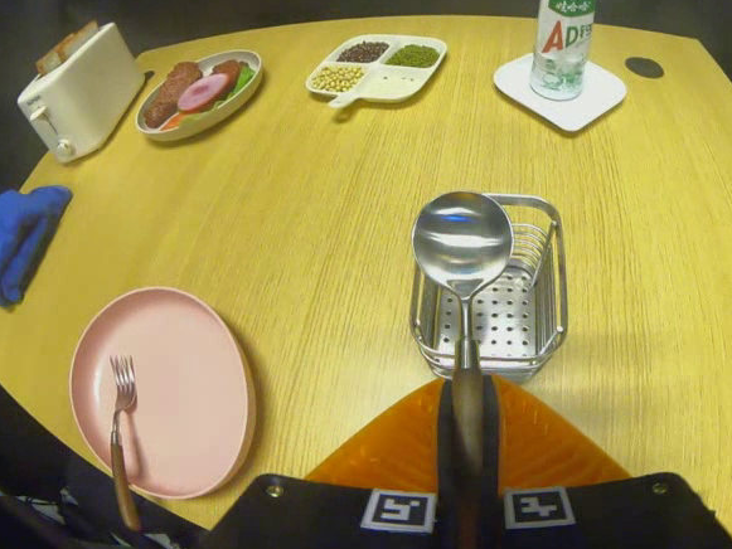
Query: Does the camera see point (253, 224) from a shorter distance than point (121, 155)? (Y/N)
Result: Y
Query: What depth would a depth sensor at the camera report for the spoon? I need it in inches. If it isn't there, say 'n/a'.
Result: roughly 6.4 inches
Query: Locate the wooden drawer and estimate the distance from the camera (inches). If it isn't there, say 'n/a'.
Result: n/a
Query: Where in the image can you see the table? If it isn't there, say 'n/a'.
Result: (688, 280)
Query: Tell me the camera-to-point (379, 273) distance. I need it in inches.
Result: roughly 12.0 inches
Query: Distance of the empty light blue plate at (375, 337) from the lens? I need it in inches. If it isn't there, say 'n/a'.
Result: n/a
